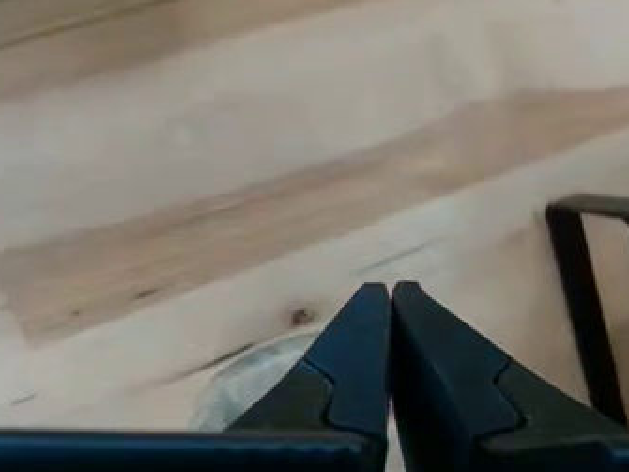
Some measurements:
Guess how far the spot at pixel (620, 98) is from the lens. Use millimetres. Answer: 179
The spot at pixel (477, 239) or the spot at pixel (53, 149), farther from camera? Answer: spot at pixel (477, 239)
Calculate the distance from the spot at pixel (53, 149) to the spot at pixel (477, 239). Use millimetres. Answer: 113
